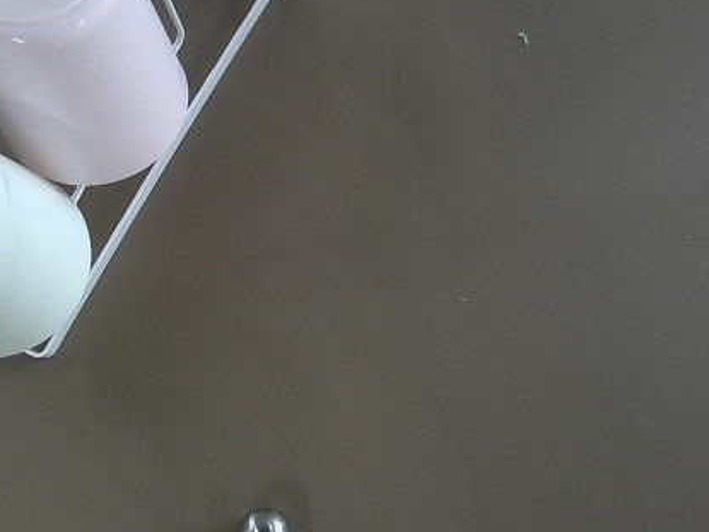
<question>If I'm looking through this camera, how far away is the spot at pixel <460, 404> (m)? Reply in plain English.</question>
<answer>Roughly 0.388 m from the viewpoint.</answer>
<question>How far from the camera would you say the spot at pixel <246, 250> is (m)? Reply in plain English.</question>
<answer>Its depth is about 0.389 m.</answer>
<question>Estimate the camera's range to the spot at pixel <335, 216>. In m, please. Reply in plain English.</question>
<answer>Approximately 0.395 m.</answer>
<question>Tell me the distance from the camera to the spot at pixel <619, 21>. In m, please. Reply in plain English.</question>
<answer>Close to 0.422 m.</answer>
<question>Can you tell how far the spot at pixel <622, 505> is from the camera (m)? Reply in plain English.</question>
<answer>I'd say 0.389 m.</answer>
